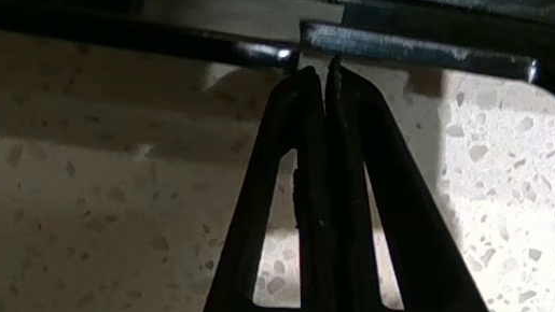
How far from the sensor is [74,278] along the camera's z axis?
0.172 meters

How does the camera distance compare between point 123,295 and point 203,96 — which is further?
point 123,295

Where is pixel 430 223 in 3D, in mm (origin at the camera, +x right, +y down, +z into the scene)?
(21, 9, 99)

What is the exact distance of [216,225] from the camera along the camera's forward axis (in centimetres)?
17.0

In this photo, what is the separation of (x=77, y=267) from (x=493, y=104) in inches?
4.18

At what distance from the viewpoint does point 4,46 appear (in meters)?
0.147

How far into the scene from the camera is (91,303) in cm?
17.6

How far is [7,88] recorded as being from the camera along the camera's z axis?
0.151m

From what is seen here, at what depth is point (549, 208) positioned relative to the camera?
0.575ft

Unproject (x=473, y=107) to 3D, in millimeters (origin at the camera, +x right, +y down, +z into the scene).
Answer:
(45, -11, 162)

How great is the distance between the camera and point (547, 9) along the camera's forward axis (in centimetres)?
14.1

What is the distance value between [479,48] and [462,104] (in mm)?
53

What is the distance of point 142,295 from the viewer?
0.176 meters

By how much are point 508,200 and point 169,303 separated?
0.288ft

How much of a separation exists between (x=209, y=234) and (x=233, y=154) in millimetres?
22

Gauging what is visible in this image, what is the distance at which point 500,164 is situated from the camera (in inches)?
6.65

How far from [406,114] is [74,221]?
82mm

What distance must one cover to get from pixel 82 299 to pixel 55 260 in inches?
0.50

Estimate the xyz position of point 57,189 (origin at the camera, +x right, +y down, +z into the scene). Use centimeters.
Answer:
(-5.1, 0.8, 16.2)
